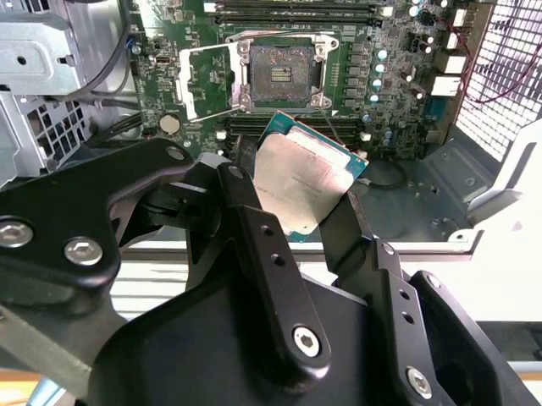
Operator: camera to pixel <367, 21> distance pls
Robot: 29.5cm
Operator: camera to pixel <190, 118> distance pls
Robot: 29.5cm
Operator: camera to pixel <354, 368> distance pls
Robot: 7.1cm
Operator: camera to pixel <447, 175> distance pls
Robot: 28.7cm
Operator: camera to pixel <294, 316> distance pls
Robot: 6.7cm
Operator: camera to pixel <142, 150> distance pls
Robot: 9.7cm
